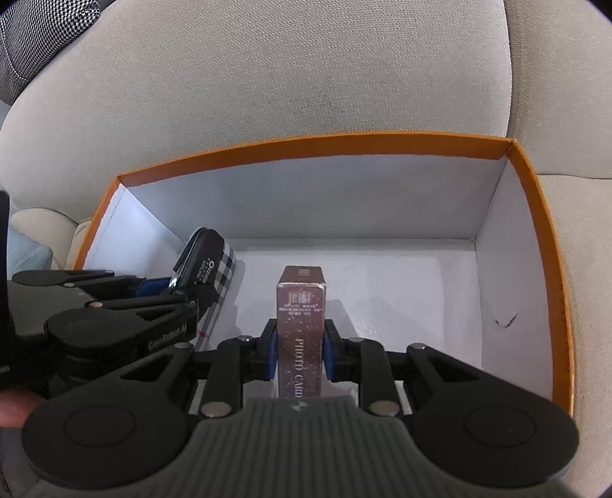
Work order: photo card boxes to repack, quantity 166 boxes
<question>Camera-to-spot at pixel column 428, row 108 range (metres)?</question>
<answer>About 0.209 m</answer>
<question>What's farther from the viewpoint: the spot at pixel column 160, row 254 or the spot at pixel column 111, row 410?</question>
<answer>The spot at pixel column 160, row 254</answer>
<question>Of the spot at pixel column 292, row 293 and the spot at pixel column 262, row 203, which has the smaller depth?</question>
<answer>The spot at pixel column 292, row 293</answer>
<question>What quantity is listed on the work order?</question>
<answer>166 boxes</answer>
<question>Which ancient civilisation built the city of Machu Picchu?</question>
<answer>The Inca</answer>
<question>Checking: how far is the glossy speckled card packet located at column 301, row 318 from my camera right now (metres)?</question>
<answer>About 0.115 m</answer>
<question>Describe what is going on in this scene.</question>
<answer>A black gripper is holding a narrow pinkish box upright between its jaws, over a white bin with an orange-brown rim. Another black gripper reaches in from the left, close to a dark object and some black-and-white checked material. The bin sits in front of light beige upholstered cushions.</answer>
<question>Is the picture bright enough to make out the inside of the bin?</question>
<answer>Yes, it is well lit.</answer>
